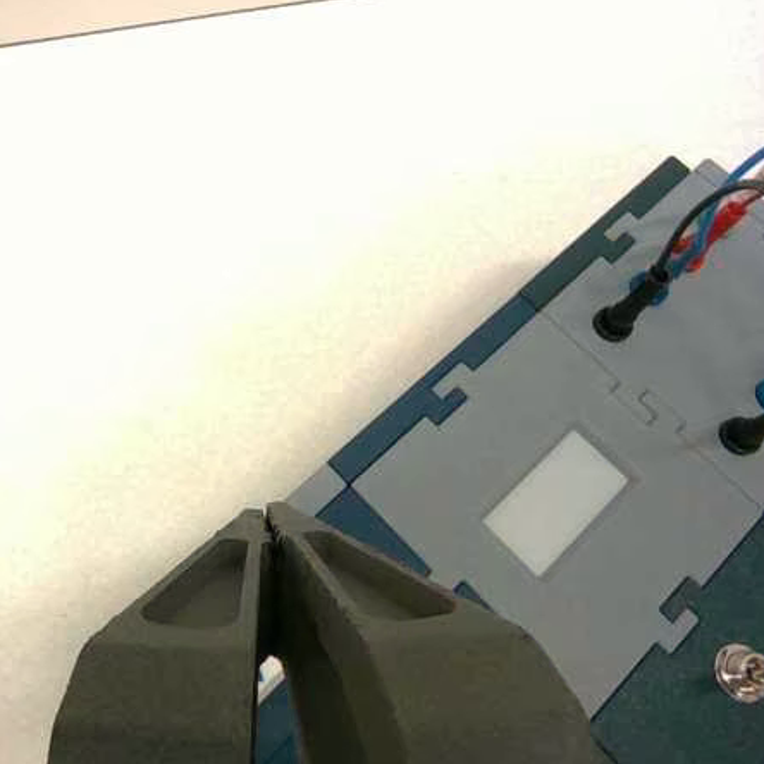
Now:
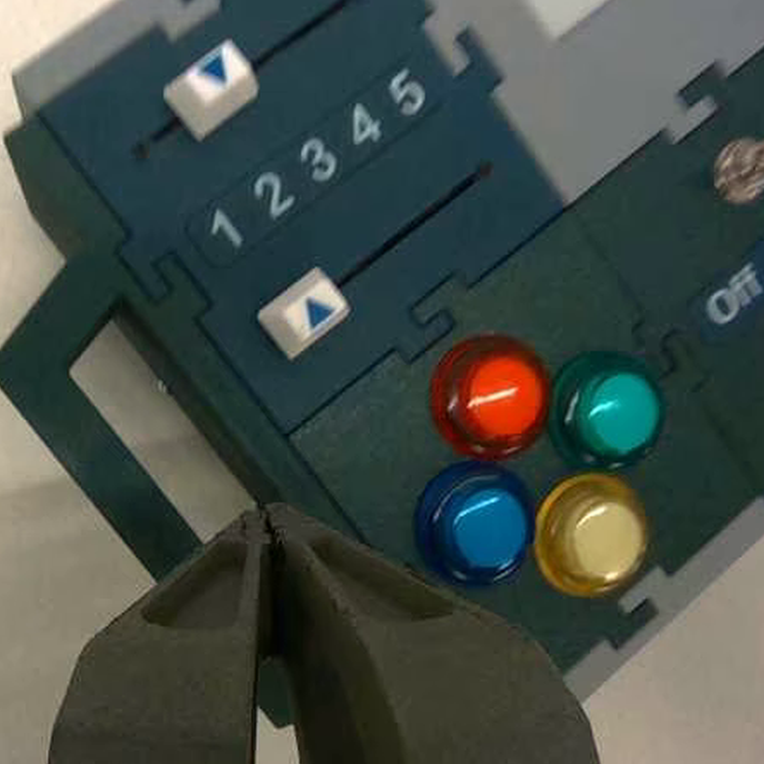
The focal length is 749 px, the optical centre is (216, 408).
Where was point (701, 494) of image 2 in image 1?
out of view
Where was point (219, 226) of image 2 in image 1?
out of view
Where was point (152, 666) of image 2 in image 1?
on the gripper
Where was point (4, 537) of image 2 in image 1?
out of view
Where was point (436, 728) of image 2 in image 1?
on the gripper
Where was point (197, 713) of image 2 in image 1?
on the gripper
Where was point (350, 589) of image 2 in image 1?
on the gripper
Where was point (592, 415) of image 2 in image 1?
out of view
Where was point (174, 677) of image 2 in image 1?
on the gripper
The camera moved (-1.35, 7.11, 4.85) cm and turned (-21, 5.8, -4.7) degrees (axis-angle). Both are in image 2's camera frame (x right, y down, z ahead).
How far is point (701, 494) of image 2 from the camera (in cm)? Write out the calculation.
In image 1: out of view, so can't triangulate
Depth by eye: about 20.4 cm
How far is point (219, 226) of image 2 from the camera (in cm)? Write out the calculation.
In image 1: out of view, so can't triangulate
Depth by eye: about 18.4 cm
